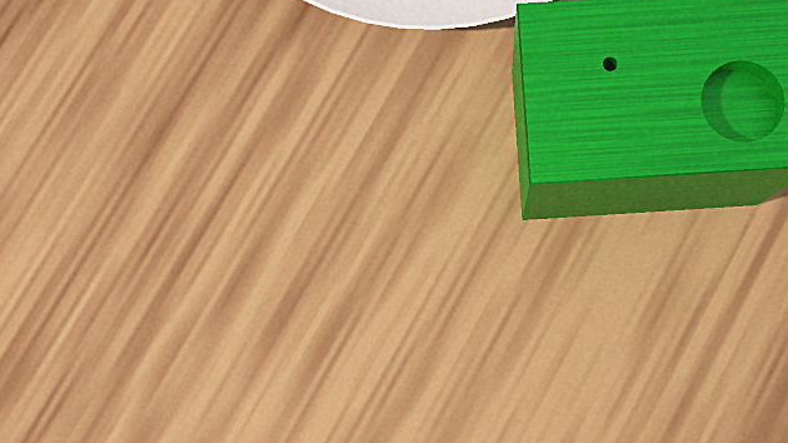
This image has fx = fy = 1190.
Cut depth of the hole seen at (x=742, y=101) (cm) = 1.1
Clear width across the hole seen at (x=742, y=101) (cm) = 2.3
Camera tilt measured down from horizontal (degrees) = 81
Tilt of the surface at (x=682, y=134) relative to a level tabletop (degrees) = 0
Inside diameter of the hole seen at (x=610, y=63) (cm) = 0.4
